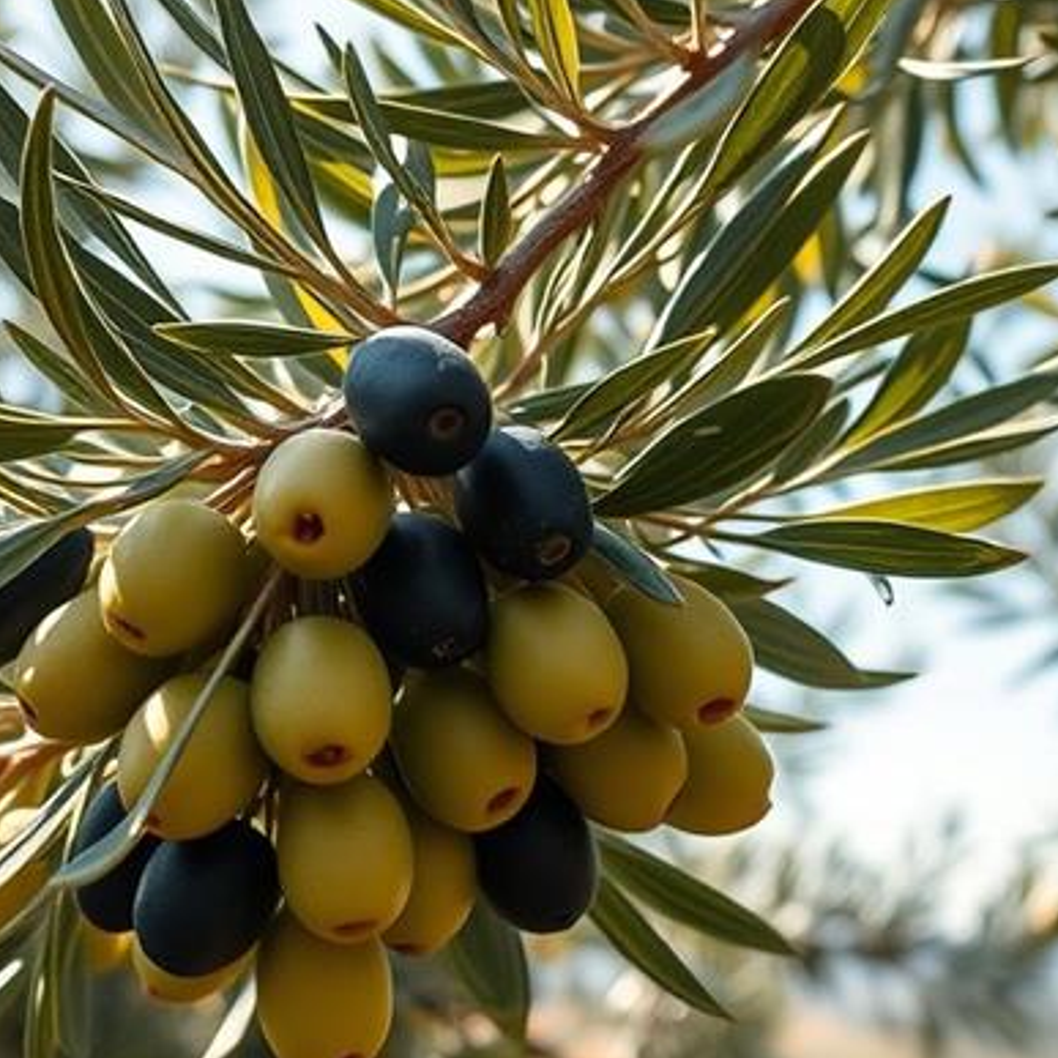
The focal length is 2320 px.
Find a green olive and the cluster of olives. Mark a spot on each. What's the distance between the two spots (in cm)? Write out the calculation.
Green olive: at (345, 857), depth ≈ 28.2 cm
Cluster of olives: at (354, 709), depth ≈ 27.6 cm
Offset in the image plane ≈ 1.9 cm
Depth offset = 28.2 - 27.6 = 0.6 cm
Distance = sqrt(offset in the image plane^2 + depth offset^2) = sqrt(1.9^2 + 0.6^2) = 2.0 cm
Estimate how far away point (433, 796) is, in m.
0.294
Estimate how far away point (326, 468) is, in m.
0.279
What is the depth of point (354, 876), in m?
0.281
